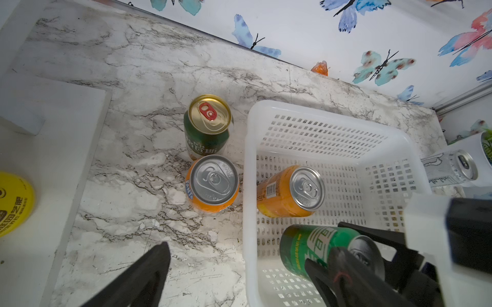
So is the white basket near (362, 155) closer to the fingertips, or the orange can near (291, 194)?
The orange can.
In 3D, how far are the fingertips from the bright green can near (306, 241)? No need to be exact.
12 cm.
